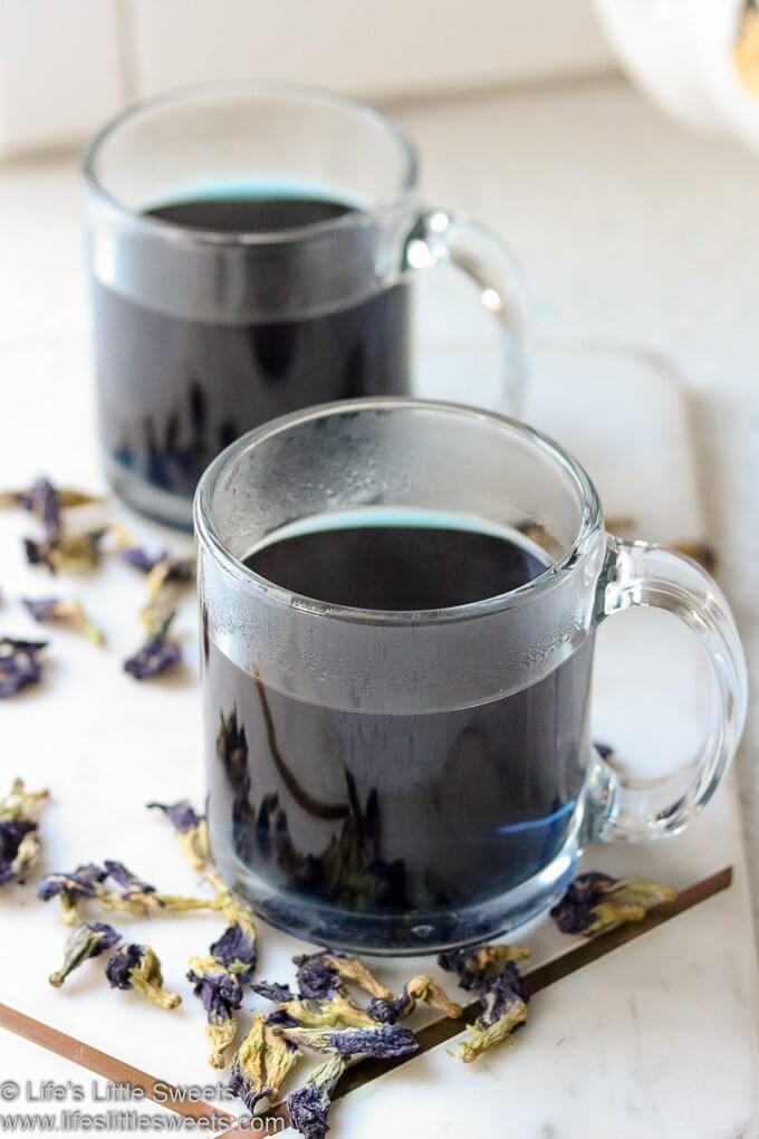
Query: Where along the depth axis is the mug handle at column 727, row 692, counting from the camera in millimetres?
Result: 530
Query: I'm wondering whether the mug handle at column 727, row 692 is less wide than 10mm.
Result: no
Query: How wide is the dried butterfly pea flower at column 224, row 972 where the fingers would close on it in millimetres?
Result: 13
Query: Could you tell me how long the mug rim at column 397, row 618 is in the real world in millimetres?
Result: 82
